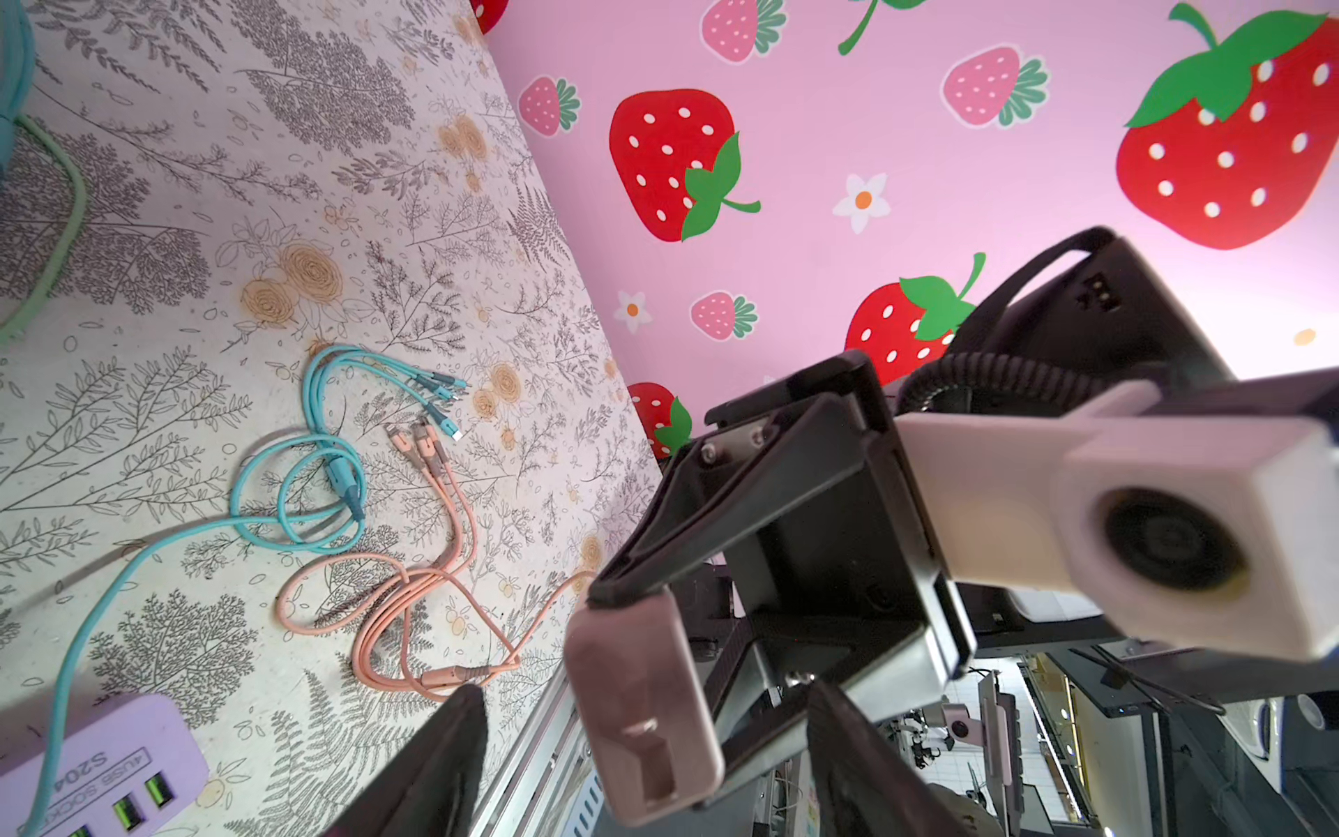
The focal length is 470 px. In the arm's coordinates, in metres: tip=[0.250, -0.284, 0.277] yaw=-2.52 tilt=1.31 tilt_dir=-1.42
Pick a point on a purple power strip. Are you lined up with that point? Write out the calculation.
Purple power strip: at (132, 757)
Spot straight below the gripper: (642, 699)
Offset right in the image ≈ -0.009 m
Offset up in the image ≈ -0.009 m
Image right, in the arm's axes = (cos(yaw), sin(yaw)) = (cos(-2.52), sin(-2.52)) = (-0.813, -0.582)
Image up, in the arm's axes = (-sin(yaw), cos(yaw)) = (0.582, -0.813)
Move = offset right × image right + offset up × image up = -0.009 × (-0.813, -0.582) + (-0.009) × (0.582, -0.813) = (0.002, 0.013) m
Goal = tip + move = (0.250, -0.284) + (0.002, 0.013) = (0.252, -0.271) m
Length of the move = √(0.002² + 0.013²) = 0.013 m
Lined up (within 0.02 m)? 0.013 < 0.02, so yes
